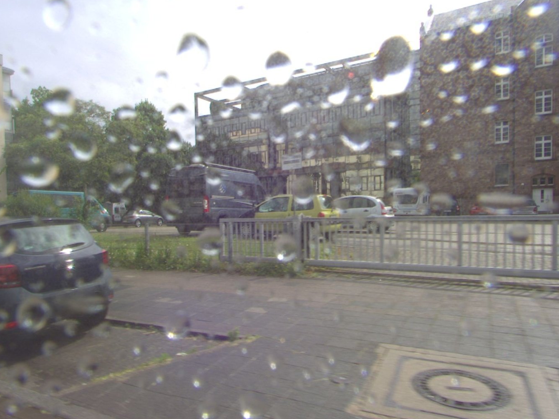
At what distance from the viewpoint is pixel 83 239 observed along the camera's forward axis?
5206 mm

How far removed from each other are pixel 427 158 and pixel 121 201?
36588 millimetres

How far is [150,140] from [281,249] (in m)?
42.6

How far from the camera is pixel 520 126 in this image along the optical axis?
38475 mm

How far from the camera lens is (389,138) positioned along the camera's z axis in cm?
4440

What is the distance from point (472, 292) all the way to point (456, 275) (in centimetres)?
109

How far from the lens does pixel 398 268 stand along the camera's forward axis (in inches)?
316

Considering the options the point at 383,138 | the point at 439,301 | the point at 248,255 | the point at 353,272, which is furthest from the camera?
the point at 383,138

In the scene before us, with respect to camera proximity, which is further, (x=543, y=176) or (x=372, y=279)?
(x=543, y=176)

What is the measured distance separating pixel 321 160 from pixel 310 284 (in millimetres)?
40933

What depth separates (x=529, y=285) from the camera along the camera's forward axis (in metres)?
7.12

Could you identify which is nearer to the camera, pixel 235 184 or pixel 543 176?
pixel 235 184

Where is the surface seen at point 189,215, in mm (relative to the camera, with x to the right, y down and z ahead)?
(-3275, 198, 14615)

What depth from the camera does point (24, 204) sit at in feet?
48.7

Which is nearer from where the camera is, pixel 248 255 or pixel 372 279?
pixel 372 279

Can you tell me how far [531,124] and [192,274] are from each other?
3856 cm

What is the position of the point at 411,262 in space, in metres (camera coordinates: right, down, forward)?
(2.87, 1.12, 9.30)

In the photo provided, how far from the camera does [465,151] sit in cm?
4105

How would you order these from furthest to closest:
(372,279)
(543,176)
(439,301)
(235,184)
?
(543,176) → (235,184) → (372,279) → (439,301)

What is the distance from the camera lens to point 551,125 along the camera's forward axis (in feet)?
123

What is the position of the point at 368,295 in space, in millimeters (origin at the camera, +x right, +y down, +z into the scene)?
(1376, 1305, 6518)

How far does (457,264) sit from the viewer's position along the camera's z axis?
881 centimetres

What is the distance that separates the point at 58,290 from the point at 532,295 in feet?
21.8
